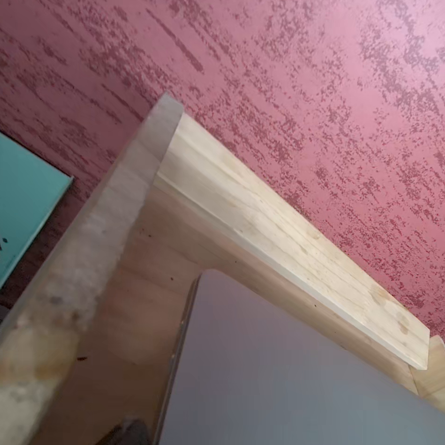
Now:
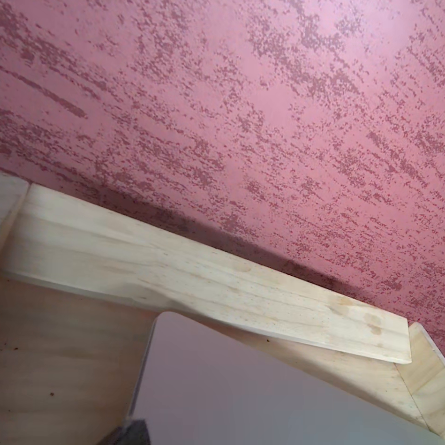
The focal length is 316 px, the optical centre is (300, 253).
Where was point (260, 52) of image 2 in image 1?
[365, 56]
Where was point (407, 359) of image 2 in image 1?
[424, 365]
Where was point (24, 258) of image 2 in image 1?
[168, 167]
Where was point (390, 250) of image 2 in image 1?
[423, 266]
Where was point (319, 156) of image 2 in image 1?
[386, 161]
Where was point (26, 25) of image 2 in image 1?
out of view
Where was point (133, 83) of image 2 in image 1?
[252, 54]
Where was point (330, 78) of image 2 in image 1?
[418, 94]
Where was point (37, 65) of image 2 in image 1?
[179, 18]
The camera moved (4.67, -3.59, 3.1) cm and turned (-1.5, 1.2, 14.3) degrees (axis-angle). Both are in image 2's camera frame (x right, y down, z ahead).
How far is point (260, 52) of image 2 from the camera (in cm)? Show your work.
Same point in image 1: (365, 56)
Lens distortion: small, but non-square pixels can throw off triangulation
Depth ≈ 28.5 cm
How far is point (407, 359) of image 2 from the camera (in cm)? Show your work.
Same point in image 1: (424, 365)
Lens distortion: small, but non-square pixels can throw off triangulation
Depth ≈ 36.3 cm
